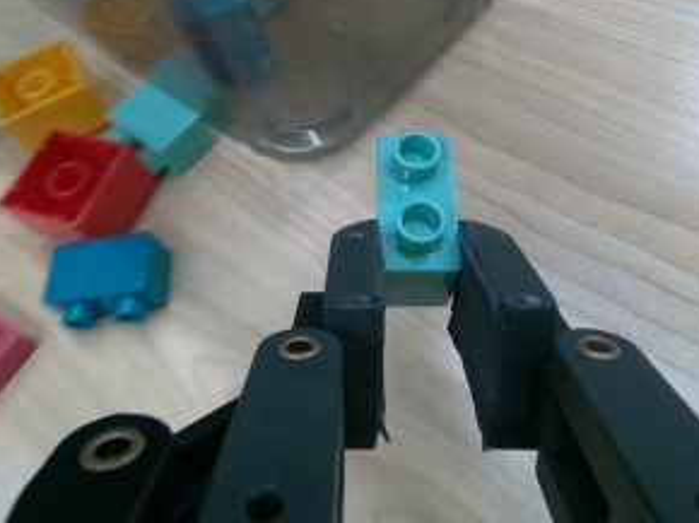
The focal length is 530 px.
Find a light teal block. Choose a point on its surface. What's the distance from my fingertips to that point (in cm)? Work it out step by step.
Where the fingertips would meet: pixel (416, 264), depth: about 11.2 cm
Light teal block: pixel (415, 201), depth: about 10.0 cm
Forward = object depth - fingertip depth = 10.0 - 11.2 = -1.2 cm
Right of the fingertips: about -0.1 cm
Down from the fingertips: about -1.3 cm
Distance = sqrt(forward^2 + right^2 + down^2) = sqrt((-1.2)^2 + (-0.1)^2 + (-1.3)^2) = 1.8 cm
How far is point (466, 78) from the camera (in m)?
0.192
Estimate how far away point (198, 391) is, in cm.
14.7
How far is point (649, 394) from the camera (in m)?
0.062
